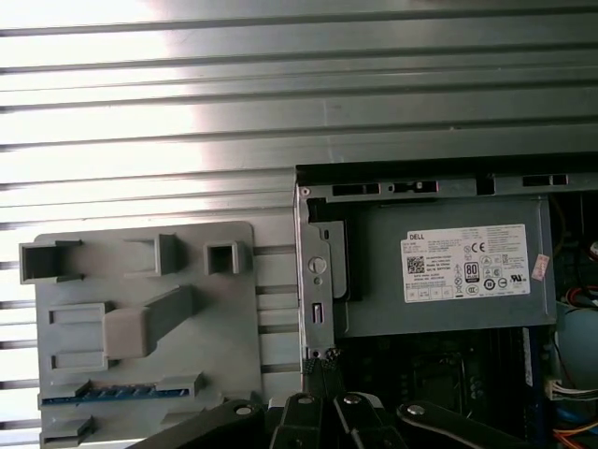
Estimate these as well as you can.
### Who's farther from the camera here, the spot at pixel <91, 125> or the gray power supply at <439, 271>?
spot at pixel <91, 125>

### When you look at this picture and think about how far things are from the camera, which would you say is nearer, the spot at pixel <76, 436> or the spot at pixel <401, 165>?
spot at pixel <401, 165>

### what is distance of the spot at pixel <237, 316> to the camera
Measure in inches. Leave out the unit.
14.5

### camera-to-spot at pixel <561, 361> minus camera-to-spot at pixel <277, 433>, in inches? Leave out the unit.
10.8

